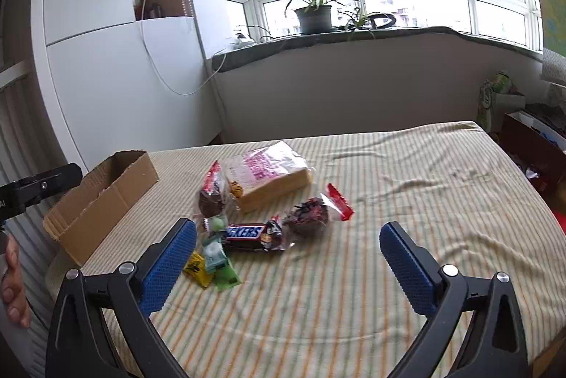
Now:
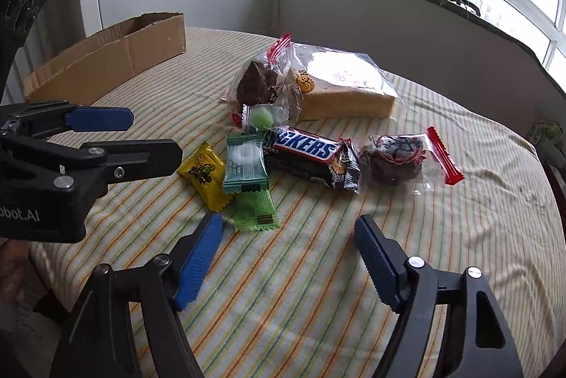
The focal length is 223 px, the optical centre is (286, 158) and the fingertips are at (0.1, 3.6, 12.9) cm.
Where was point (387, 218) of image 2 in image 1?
[308, 258]
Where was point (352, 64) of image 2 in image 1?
[271, 157]
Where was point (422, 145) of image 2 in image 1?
[319, 202]
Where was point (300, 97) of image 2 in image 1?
[236, 201]
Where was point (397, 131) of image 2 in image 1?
[317, 192]
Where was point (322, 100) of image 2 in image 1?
[253, 196]
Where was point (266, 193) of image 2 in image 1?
[229, 267]
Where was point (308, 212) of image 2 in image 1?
[256, 270]
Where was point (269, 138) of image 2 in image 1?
[223, 235]
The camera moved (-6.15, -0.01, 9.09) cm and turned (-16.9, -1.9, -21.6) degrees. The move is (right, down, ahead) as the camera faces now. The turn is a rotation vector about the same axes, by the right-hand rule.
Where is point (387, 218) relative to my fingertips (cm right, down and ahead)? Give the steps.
Same point in image 1: (308, 258)
Lens distortion: too large to triangulate
Depth: about 12.7 cm
Right of the camera: about 6.4 cm
Down from the camera: about 3.8 cm
Offset = (right, down, depth) - fingertips = (6.4, 3.8, 12.7) - (0.1, 3.6, 12.9) = (6.3, 0.2, -0.2) cm
Between the fingers? no
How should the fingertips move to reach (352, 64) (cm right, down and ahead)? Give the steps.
Same point in image 1: (271, 157)
Lens distortion: too large to triangulate
Depth: about 20.2 cm
Right of the camera: about 6.6 cm
Down from the camera: about -9.3 cm
Offset = (right, down, depth) - fingertips = (6.6, -9.3, 20.2) - (0.1, 3.6, 12.9) = (6.5, -12.9, 7.3) cm
Between the fingers? no
